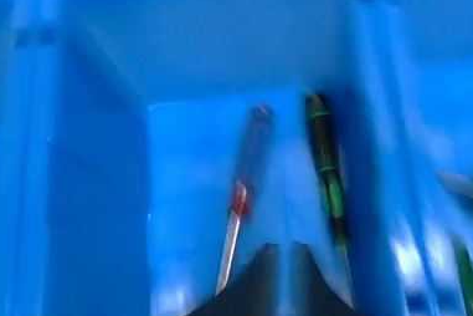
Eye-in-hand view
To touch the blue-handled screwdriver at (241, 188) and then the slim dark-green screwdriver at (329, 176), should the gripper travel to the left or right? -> Right.
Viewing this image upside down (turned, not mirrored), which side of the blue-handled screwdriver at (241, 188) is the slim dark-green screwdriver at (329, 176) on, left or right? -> Left.
